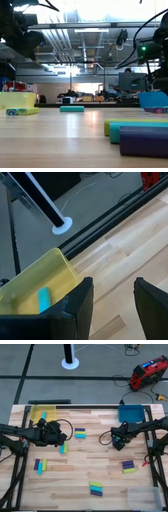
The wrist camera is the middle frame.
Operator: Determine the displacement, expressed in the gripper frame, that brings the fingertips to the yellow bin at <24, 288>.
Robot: 191 mm left, 136 mm down and 214 mm forward
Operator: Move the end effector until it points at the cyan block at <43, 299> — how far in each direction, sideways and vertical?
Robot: 135 mm left and 143 mm down
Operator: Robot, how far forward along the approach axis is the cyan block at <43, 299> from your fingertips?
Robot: Roughly 181 mm
